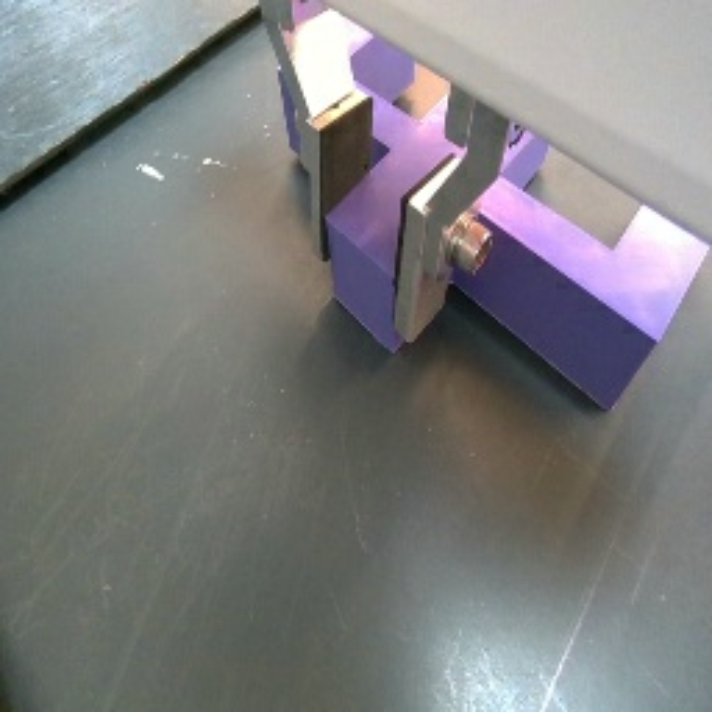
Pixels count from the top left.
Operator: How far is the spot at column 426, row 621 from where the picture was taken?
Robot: about 0.115 m
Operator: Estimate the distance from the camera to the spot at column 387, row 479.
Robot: about 0.133 m
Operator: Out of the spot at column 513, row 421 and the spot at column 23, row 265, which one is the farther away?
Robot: the spot at column 23, row 265
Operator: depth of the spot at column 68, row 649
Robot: about 0.118 m
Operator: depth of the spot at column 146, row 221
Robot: about 0.193 m
